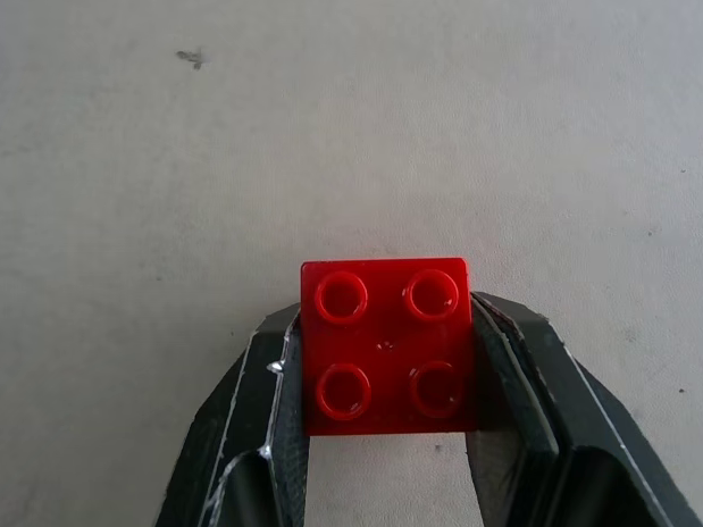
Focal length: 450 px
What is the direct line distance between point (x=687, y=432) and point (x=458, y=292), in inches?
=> I'd say 3.1 inches.
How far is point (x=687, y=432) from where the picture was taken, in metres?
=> It's about 0.109 metres away.
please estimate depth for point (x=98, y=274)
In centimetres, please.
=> It's about 11.3 centimetres away.
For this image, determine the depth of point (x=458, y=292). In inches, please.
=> About 3.2 inches from the camera.
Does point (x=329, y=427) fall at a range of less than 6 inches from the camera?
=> yes
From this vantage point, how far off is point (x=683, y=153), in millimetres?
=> Somewhere near 128 millimetres.
